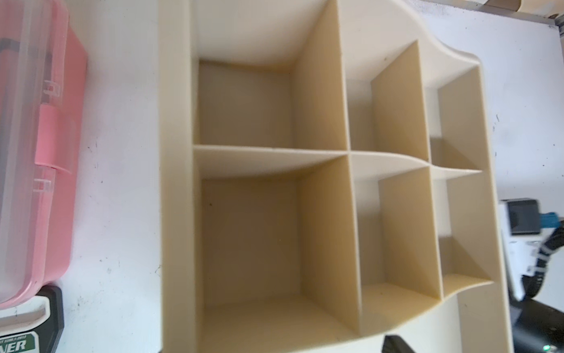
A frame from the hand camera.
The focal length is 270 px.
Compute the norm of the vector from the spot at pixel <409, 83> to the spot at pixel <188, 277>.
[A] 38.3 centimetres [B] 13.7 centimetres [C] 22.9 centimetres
B
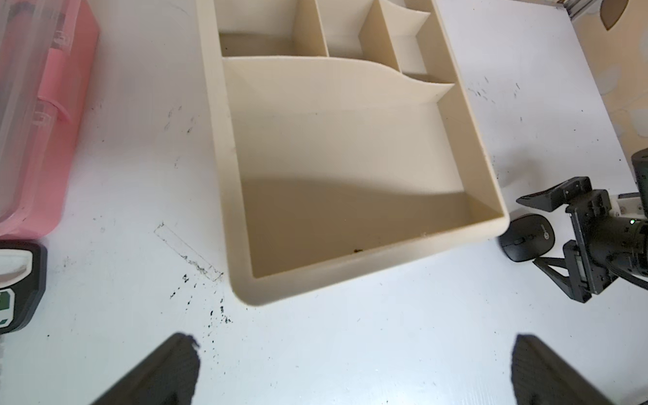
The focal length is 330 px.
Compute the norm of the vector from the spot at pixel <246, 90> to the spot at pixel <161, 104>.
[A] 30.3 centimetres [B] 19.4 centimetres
A
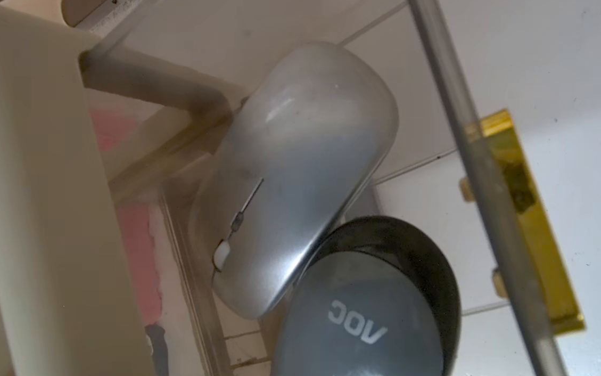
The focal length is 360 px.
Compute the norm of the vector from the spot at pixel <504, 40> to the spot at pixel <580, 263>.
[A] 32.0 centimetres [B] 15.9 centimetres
B
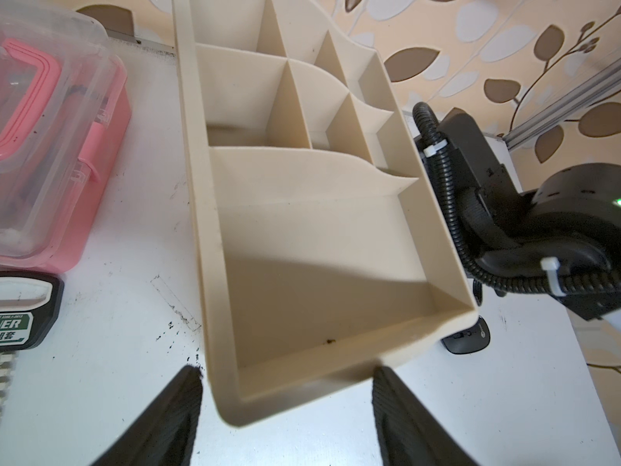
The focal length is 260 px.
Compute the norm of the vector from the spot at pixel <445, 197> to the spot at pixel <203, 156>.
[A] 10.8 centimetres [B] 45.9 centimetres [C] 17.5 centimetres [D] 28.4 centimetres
C
